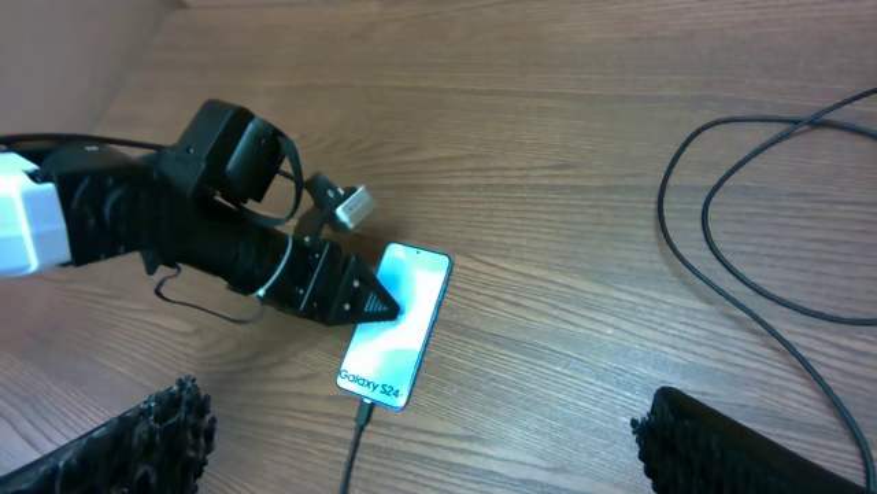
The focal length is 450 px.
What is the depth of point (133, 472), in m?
0.07
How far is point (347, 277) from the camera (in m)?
0.38
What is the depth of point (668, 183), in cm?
42.6
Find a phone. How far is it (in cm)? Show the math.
Position in the image: (388, 343)
Endpoints: (369, 398), (419, 248)
Span in the image = sqrt((419 - 369)**2 + (398 - 248)**2) = 158 px
Physical span ~ 15.7 cm
Depth = focal length * physical span / span in the image = 450 * 15.7 / 158 = 44.7 cm
